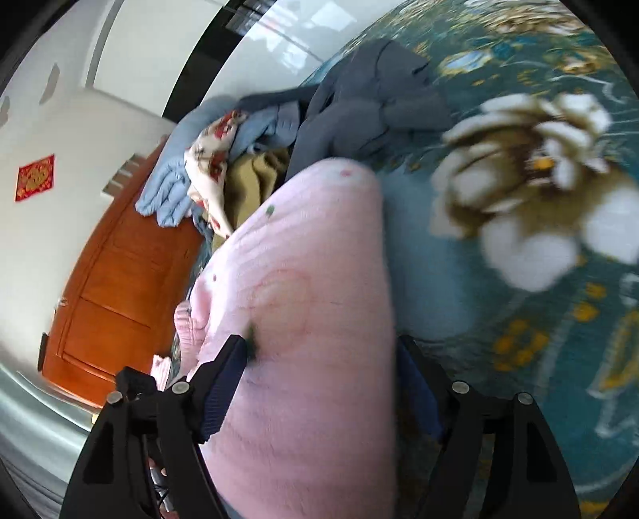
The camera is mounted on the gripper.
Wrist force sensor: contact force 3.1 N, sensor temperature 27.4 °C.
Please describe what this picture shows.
The picture shows a tilted view of a room in which black gripper jaws are positioned near a pink garment on a floral-patterned bed cover, with a pile of other clothes, a wooden door and a white wall beyond.
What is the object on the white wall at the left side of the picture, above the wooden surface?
It is a small red decoration with a gold-coloured pattern.
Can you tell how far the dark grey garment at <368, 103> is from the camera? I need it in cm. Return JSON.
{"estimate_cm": 16.8}
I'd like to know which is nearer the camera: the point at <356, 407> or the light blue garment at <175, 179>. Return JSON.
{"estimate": "point at <356, 407>"}
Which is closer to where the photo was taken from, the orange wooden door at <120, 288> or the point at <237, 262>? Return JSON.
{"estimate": "point at <237, 262>"}
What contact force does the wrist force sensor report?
The wrist force sensor reports a contact force of 3.1 N.
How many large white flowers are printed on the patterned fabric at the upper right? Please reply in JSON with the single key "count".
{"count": 1}
